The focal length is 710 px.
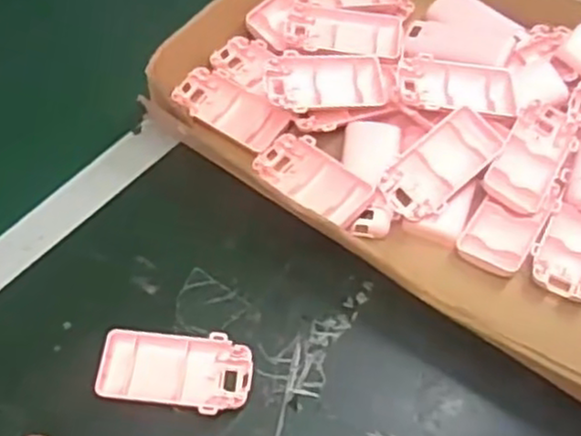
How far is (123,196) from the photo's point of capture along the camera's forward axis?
0.54 metres

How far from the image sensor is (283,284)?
0.50 meters

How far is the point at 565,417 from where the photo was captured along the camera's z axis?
1.539 ft

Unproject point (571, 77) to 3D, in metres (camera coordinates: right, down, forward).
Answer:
(0.225, -0.113, 0.593)

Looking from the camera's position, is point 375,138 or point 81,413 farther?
point 375,138

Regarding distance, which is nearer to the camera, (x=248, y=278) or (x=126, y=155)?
(x=248, y=278)

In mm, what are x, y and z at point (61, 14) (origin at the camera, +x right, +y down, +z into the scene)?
(-271, -239, 831)

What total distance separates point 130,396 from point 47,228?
14.3 cm

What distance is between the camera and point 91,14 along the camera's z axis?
85.7cm

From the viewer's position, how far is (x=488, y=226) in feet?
1.71

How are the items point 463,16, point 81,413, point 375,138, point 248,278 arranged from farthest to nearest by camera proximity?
point 463,16, point 375,138, point 248,278, point 81,413

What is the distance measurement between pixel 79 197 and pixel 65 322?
103mm

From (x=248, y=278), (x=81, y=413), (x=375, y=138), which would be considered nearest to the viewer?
(x=81, y=413)

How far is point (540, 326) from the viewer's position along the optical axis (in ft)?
1.63

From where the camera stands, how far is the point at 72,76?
0.85 metres

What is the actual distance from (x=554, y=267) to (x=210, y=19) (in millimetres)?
328

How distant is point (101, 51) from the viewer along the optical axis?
87.1 cm

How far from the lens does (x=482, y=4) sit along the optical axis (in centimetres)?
65.2

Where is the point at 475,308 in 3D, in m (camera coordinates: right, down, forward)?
(0.128, 0.064, 0.507)

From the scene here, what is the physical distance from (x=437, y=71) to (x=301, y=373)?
261mm

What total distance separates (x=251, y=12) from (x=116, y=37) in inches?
12.67

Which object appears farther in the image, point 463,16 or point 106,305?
point 463,16

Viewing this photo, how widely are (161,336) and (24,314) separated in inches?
3.83
